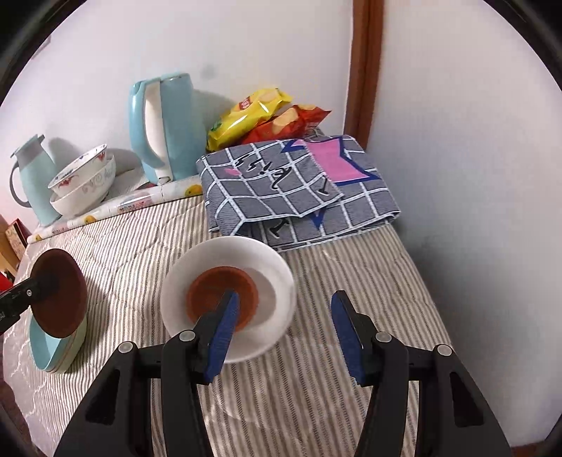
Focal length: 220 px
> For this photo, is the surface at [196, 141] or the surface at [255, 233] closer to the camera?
the surface at [255, 233]
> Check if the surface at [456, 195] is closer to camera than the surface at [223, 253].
nope
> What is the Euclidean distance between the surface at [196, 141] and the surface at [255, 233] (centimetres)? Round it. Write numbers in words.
twenty-two centimetres
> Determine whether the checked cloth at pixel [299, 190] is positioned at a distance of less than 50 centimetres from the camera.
yep
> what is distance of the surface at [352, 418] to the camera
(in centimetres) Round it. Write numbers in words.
fifteen centimetres
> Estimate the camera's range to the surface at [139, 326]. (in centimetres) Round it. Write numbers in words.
twenty centimetres
